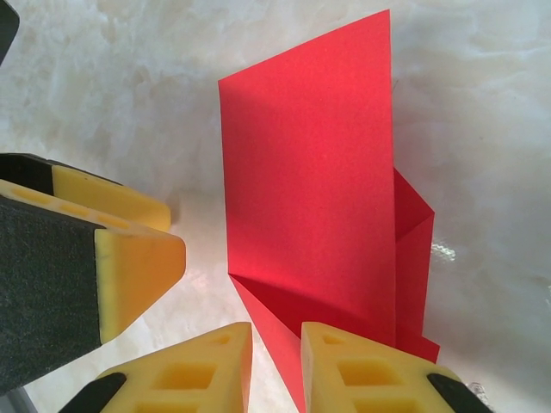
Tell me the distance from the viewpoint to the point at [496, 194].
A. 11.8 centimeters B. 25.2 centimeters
A.
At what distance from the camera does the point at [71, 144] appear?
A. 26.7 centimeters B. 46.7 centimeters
A.
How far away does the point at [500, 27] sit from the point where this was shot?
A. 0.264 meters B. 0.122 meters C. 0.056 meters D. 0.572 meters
B.
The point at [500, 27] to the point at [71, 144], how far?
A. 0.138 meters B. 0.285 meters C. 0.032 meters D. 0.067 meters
B.
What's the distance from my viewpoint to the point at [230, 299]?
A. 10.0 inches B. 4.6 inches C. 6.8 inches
C.
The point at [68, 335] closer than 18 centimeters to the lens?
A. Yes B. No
A.
